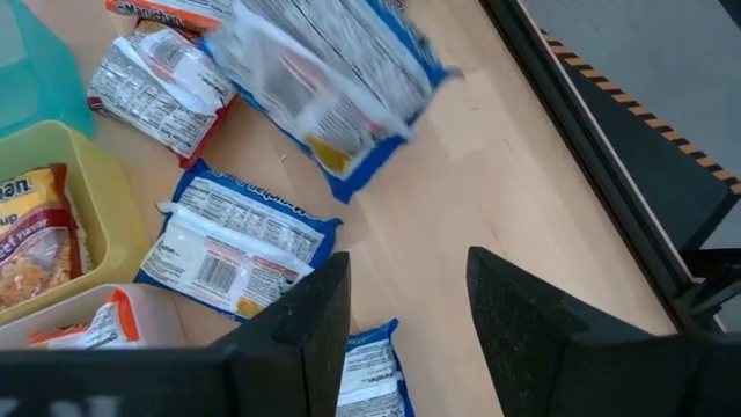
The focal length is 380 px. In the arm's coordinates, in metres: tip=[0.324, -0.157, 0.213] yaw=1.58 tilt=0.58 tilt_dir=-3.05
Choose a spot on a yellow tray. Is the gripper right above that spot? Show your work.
Yellow tray: pixel (48, 144)
Going straight down, the gripper lands at: (395, 284)
Gap right in the image ≈ -0.287 m
Gap up in the image ≈ 0.112 m
Image right, in the arm's axes = (cos(yaw), sin(yaw)) = (cos(1.58), sin(1.58)) = (-0.009, 1.000)
Image up, in the arm's axes = (-sin(yaw), cos(yaw)) = (-1.000, -0.009)
Move = gap right × image right + gap up × image up = -0.287 × (-0.009, 1.000) + 0.112 × (-1.000, -0.009) = (-0.109, -0.288) m
Target = tip + move = (0.324, -0.157) + (-0.109, -0.288) = (0.215, -0.445) m
Length of the move = √((-0.109)² + (-0.288)²) = 0.308 m
Lined up (within 0.02 m)? 0.308 ≥ 0.02, so no
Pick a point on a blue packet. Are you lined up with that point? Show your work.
Blue packet: pixel (220, 197)
Going straight down, the gripper lands at: (395, 284)
Gap right in the image ≈ -0.145 m
Gap up in the image ≈ 0.070 m
Image right, in the arm's axes = (cos(yaw), sin(yaw)) = (cos(1.58), sin(1.58)) = (-0.009, 1.000)
Image up, in the arm's axes = (-sin(yaw), cos(yaw)) = (-1.000, -0.009)
Move = gap right × image right + gap up × image up = -0.145 × (-0.009, 1.000) + 0.070 × (-1.000, -0.009) = (-0.069, -0.146) m
Target = tip + move = (0.324, -0.157) + (-0.069, -0.146) = (0.255, -0.303) m
Length of the move = √((-0.069)² + (-0.146)²) = 0.161 m
Lined up (within 0.02 m)? 0.161 ≥ 0.02, so no
